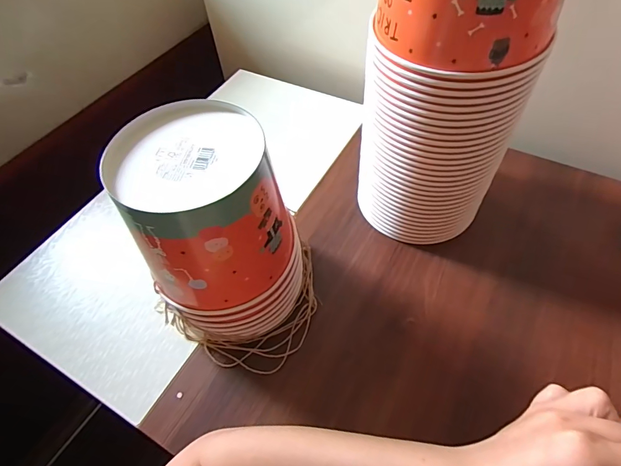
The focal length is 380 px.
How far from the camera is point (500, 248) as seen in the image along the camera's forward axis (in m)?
0.489

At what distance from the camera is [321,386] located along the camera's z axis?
403mm

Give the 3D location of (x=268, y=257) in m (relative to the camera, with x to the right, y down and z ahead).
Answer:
(-0.039, 0.022, 0.355)

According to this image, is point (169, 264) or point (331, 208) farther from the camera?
point (331, 208)

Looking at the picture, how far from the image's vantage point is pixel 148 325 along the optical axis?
0.449m

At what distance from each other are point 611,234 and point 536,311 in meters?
0.164

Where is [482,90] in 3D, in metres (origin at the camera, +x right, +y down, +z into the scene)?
(0.146, -0.121, 0.325)

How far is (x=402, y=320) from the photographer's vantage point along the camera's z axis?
1.460 ft

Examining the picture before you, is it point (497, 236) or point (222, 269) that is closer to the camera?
point (222, 269)

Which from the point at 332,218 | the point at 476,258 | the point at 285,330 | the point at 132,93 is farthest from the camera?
the point at 132,93

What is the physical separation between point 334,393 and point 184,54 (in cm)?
82.4

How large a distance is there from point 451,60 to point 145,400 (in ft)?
1.419

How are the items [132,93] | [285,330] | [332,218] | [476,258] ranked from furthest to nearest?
[132,93]
[332,218]
[476,258]
[285,330]

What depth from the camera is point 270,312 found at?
17.34 inches

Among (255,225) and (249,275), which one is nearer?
(255,225)

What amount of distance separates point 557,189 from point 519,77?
28.1 cm

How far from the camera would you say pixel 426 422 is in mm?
384

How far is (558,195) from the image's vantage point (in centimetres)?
53.6

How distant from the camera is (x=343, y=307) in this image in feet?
1.494

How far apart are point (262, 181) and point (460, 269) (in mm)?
290

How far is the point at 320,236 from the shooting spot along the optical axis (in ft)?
1.681

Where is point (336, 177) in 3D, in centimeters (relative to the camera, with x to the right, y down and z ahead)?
(3.8, -8.2, 57.4)

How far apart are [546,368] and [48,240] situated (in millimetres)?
630
